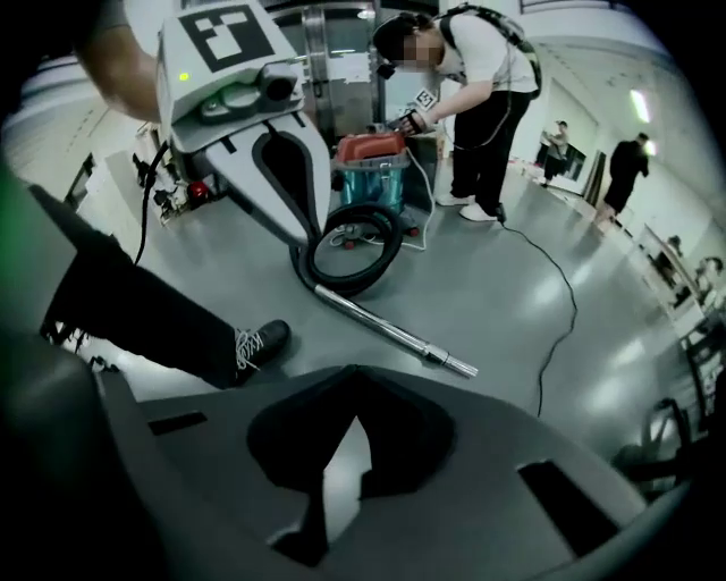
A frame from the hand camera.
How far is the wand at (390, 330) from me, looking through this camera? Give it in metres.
0.493 m.

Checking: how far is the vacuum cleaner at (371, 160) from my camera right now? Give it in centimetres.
54.7 cm.

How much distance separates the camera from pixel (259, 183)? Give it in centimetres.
10.8 cm.

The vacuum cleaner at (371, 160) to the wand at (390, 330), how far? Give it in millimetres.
598 mm.

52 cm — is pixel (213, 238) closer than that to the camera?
No.

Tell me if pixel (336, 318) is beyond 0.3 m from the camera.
Yes.

